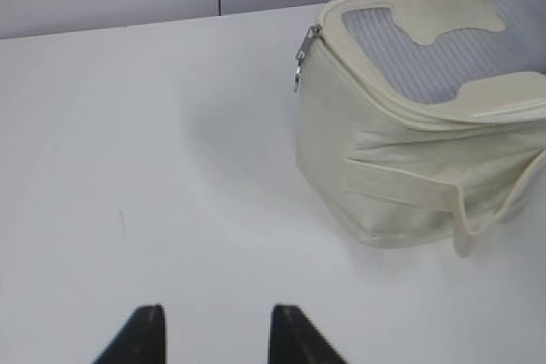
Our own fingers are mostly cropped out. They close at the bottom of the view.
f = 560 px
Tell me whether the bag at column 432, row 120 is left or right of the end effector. Right
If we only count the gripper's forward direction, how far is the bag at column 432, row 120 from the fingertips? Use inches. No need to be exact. Around 10 inches
